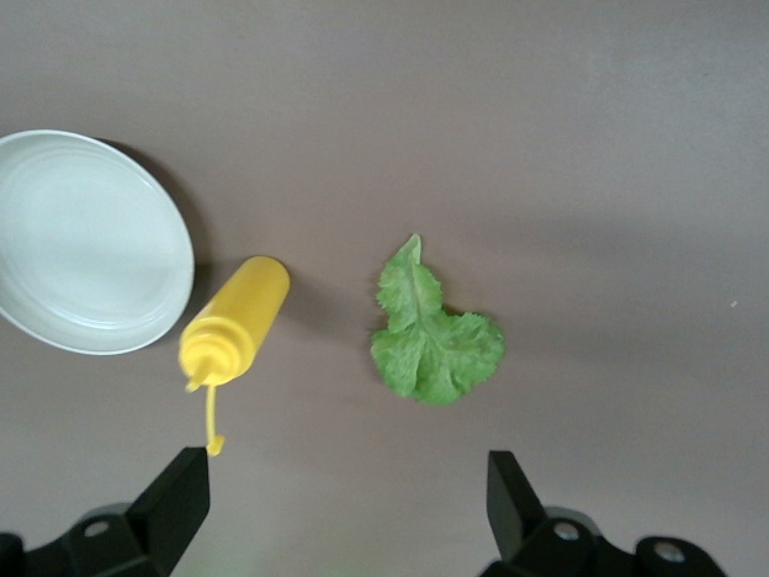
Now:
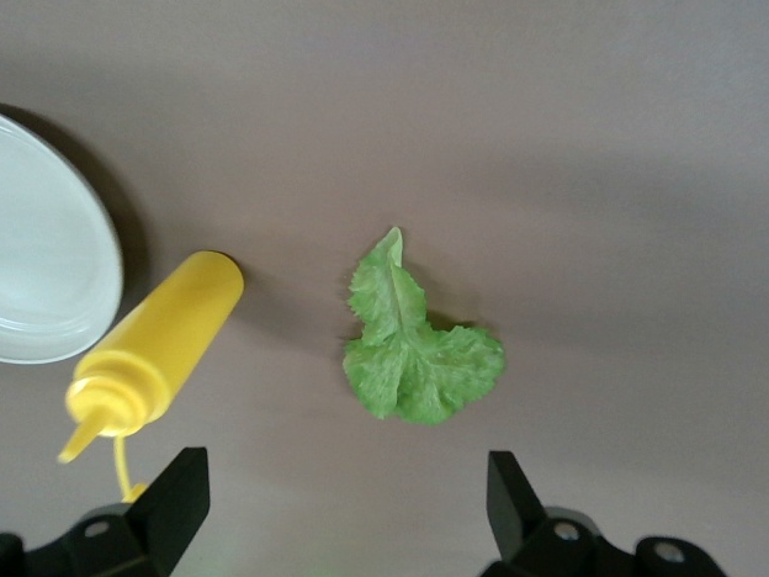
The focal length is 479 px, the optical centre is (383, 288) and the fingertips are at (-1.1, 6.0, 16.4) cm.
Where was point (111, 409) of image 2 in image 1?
[215, 359]
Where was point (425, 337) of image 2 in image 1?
[440, 323]
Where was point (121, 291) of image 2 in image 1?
[190, 290]
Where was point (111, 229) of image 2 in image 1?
[187, 239]
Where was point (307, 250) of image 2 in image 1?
[343, 255]
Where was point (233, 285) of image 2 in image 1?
[282, 283]
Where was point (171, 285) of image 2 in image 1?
[236, 280]
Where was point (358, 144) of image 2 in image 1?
[386, 170]
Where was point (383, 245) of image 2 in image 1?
[406, 249]
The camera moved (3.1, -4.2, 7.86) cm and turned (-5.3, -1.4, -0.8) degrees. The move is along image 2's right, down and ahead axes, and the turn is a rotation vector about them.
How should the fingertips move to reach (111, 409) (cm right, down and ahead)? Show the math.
In image 1: (215, 359)
Lens distortion: small
With the camera's turn undone = (215, 359) rotated by (5.3, 1.4, 0.8) degrees = (229, 312)
Disparity in x = 229 - 111 = 118 px
Pixels from centre = 229 - 383 = -154 px
Depth = (focal length * move right - pixels from centre * move ahead) / disparity = (479 * 3.1 - (-154) * 7.86) / 118 = (1484.9 - (-1210.44)) / 118 = 2695.34 / 118 = 22.8 cm
Right of the camera: about -13.1 cm
Down from the camera: about 5.9 cm
From the fingertips = (right, down, depth) - fingertips = (-13.1, 5.9, 22.8) - (-1.1, 6.0, 16.4) = (-12.0, -0.1, 6.4) cm
Would the fingertips close on that exact spot? no
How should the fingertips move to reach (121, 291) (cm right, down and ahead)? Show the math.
In image 1: (190, 290)
Lens distortion: small
With the camera's turn undone = (190, 290) rotated by (5.3, 1.4, 0.8) degrees = (203, 243)
Disparity in x = 203 - 121 = 82 px
Pixels from centre = 203 - 383 = -180 px
Depth = (focal length * move right - pixels from centre * move ahead) / disparity = (479 * 3.1 - (-180) * 7.86) / 82 = (1484.9 - (-1414.8)) / 82 = 2899.7 / 82 = 35.4 cm
Right of the camera: about -19.6 cm
Down from the camera: about 0.3 cm
From the fingertips = (right, down, depth) - fingertips = (-19.6, 0.3, 35.4) - (-1.1, 6.0, 16.4) = (-18.5, -5.7, 19.0) cm
Would the fingertips close on that exact spot? no
